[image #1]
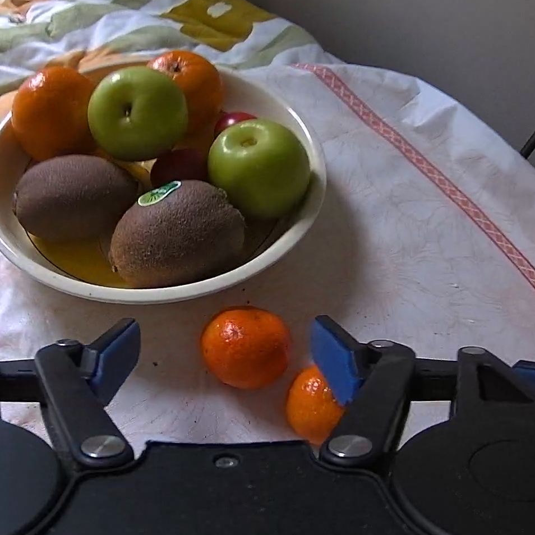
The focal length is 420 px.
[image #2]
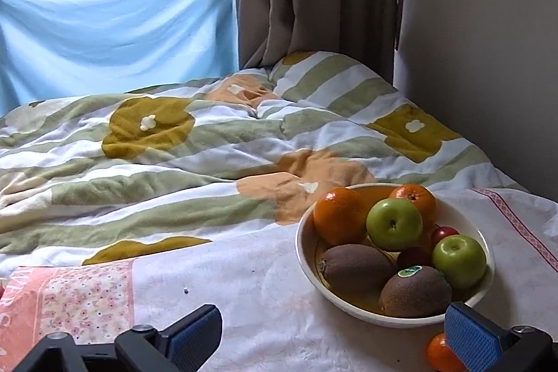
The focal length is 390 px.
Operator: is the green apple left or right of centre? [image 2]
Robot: Right.
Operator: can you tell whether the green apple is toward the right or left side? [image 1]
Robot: Left.
